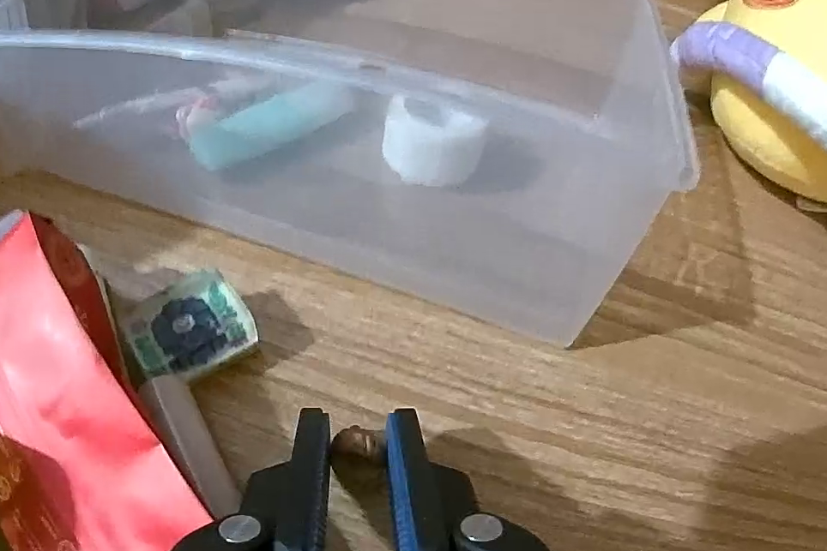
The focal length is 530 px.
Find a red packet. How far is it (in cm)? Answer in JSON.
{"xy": [24, 351], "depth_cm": 11.4}
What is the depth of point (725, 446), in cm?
13.1
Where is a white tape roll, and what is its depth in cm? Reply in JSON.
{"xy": [434, 143], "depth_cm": 11.8}
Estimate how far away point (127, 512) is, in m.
0.099
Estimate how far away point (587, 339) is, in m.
0.157
